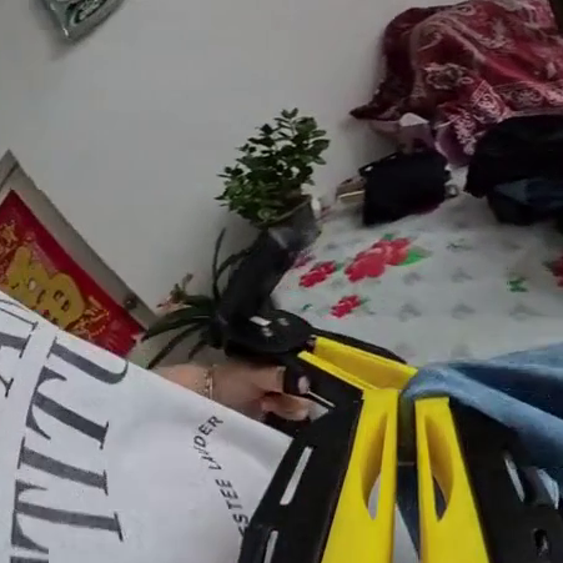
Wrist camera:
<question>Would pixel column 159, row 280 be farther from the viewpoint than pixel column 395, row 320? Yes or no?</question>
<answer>Yes</answer>
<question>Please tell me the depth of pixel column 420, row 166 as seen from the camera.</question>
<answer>101.6 centimeters</answer>
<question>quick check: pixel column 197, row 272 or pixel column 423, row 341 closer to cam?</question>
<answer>Pixel column 423, row 341</answer>
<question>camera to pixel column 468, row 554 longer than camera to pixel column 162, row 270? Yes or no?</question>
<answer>No</answer>
